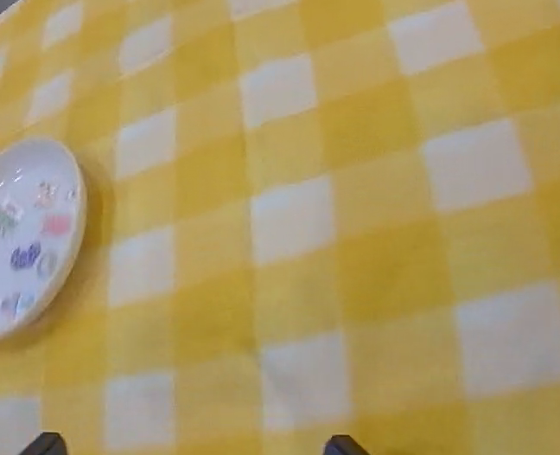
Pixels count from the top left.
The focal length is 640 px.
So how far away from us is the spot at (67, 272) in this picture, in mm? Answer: Approximately 229 mm.
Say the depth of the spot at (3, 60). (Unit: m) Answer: Approximately 0.338 m.
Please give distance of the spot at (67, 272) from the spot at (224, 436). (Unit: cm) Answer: Approximately 9.0 cm.
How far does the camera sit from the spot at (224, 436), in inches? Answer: Approximately 7.2 in.
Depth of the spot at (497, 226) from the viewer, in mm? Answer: Approximately 172 mm.
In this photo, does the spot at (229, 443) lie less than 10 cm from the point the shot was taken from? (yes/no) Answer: No.
